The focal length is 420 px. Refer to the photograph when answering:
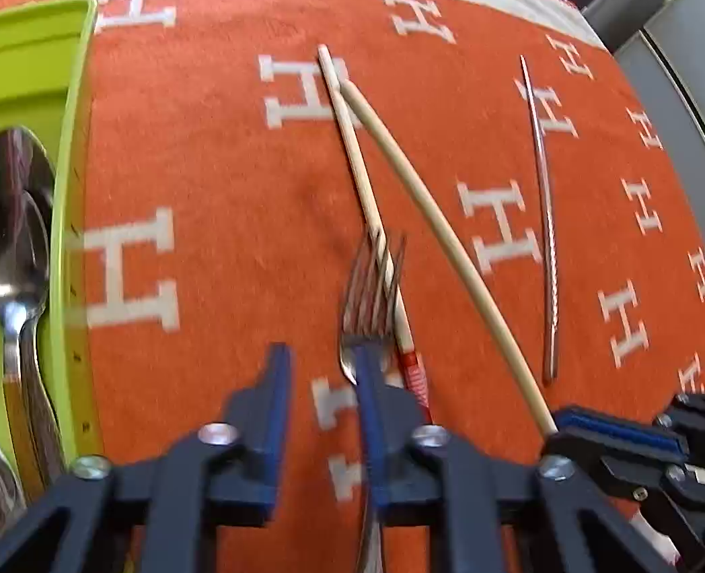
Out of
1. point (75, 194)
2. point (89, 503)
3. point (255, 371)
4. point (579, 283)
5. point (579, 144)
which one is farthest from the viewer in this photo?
point (579, 144)

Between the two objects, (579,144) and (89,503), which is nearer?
(89,503)

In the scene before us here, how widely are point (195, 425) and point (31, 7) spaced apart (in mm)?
166

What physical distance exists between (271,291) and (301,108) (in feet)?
0.283

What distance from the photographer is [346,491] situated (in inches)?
5.36

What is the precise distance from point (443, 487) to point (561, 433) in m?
0.072

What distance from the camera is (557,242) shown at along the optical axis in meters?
0.209

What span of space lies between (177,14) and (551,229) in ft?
0.748

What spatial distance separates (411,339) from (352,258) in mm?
39

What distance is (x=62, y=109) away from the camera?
0.427ft

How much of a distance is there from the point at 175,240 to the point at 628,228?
282 millimetres

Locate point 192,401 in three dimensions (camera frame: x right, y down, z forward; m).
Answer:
(-0.052, 0.039, 0.127)

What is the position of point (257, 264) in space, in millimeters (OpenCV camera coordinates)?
(-34, -8, 147)

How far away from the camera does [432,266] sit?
17.4 cm

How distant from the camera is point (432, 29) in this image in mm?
226

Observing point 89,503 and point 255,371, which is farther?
point 255,371

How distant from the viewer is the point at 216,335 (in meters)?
0.135

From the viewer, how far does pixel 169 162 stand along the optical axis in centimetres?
14.5

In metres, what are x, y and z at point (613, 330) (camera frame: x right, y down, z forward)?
(0.154, 0.029, 0.209)

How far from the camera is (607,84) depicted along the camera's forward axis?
1.015 ft

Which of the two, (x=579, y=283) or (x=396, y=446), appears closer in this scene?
(x=396, y=446)

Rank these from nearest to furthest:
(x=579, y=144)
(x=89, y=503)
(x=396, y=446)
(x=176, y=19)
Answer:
(x=89, y=503) → (x=396, y=446) → (x=176, y=19) → (x=579, y=144)

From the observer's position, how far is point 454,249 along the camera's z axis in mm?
127
